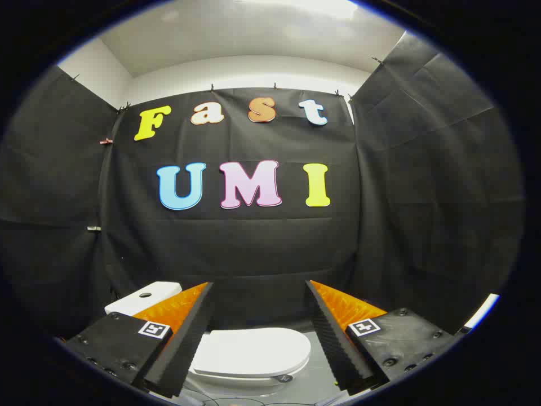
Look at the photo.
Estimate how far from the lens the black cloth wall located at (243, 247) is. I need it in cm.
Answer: 95.5 cm.
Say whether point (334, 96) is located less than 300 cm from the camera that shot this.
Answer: Yes.
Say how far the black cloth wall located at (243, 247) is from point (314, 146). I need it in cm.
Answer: 87.3 cm.
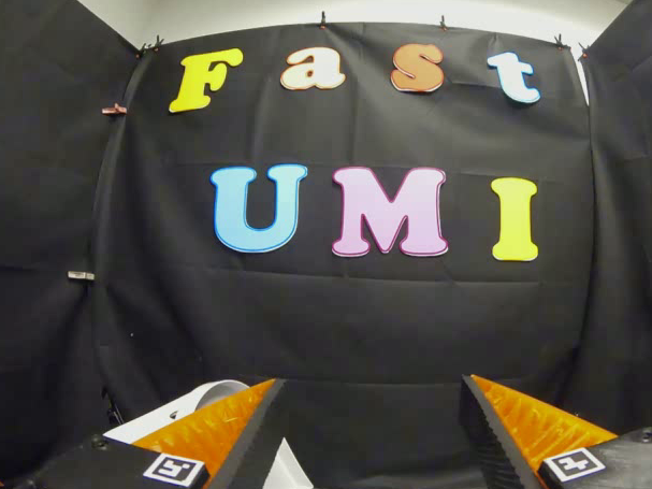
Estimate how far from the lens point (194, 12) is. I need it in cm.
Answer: 142.8 cm.
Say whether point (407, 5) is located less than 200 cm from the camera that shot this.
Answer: Yes.
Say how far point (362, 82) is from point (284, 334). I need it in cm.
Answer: 103.2 cm.
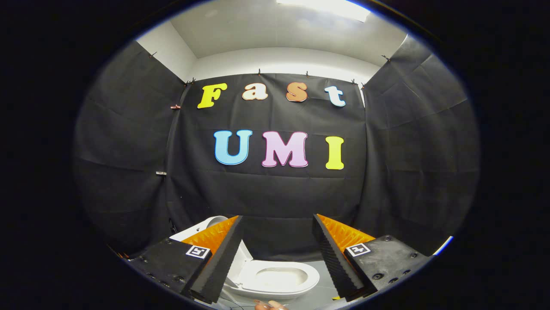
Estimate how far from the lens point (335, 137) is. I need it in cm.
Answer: 110.8 cm.
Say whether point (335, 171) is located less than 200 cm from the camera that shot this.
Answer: Yes.
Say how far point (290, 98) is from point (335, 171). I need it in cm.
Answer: 85.3 cm.
